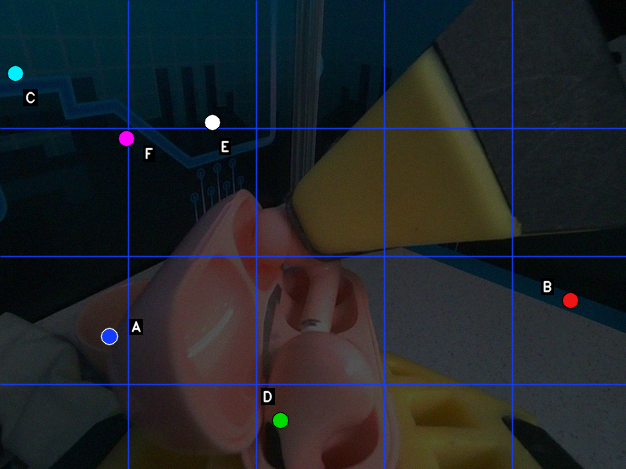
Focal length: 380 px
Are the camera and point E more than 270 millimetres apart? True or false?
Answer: True.
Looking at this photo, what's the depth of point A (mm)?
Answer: The camera depth at point A is 433 millimetres.
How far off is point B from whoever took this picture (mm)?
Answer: From the lens, point B is about 615 millimetres away.
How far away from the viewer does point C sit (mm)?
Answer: Point C sits 405 millimetres from the camera.
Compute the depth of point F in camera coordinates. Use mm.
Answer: The camera depth at point F is 527 millimetres.
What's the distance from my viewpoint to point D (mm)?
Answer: In this image, the depth of point D is roughly 54 millimetres.
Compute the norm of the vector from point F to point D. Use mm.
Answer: The distance separating point F and point D is roughly 560 millimetres.
